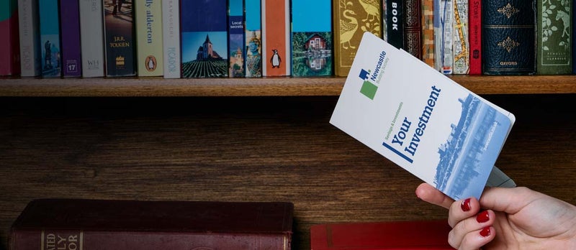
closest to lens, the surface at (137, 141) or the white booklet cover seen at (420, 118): the white booklet cover seen at (420, 118)
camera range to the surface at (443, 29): 87cm
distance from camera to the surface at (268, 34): 88cm
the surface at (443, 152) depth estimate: 81cm
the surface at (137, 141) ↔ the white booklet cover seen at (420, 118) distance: 34cm
